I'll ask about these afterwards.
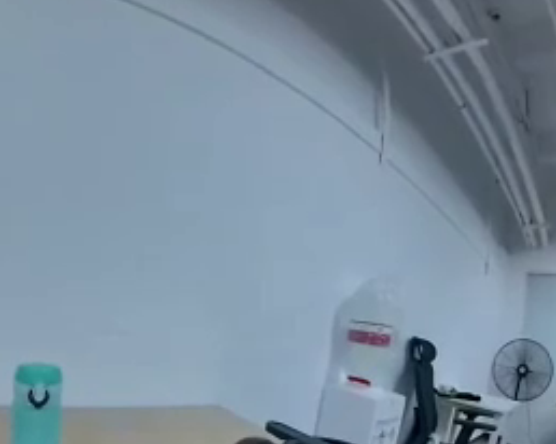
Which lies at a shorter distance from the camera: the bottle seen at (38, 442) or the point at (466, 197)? The bottle seen at (38, 442).
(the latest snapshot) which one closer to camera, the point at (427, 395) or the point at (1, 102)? The point at (1, 102).
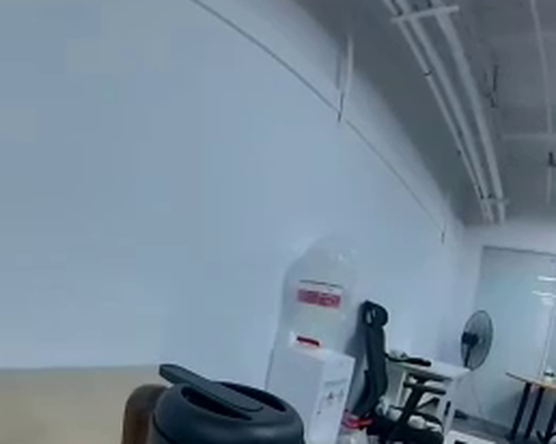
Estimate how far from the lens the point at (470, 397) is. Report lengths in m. About 4.21 m.
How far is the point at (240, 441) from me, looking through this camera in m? About 0.14 m.
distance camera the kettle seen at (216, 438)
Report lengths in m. About 0.13 m.
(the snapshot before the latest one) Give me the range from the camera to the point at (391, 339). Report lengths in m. About 1.45 m.
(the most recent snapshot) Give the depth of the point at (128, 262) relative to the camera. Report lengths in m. About 0.98 m.
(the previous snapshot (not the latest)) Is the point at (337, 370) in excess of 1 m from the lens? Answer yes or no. Yes.
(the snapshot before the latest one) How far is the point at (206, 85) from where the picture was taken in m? About 1.32 m.
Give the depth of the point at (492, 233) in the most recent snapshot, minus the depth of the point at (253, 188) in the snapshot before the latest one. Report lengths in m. 3.81 m.
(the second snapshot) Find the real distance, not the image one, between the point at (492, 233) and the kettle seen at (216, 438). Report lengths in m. About 6.13 m.
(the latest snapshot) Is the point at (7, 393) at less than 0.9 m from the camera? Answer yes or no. Yes.
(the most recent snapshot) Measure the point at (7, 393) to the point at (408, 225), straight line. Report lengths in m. About 3.05 m.
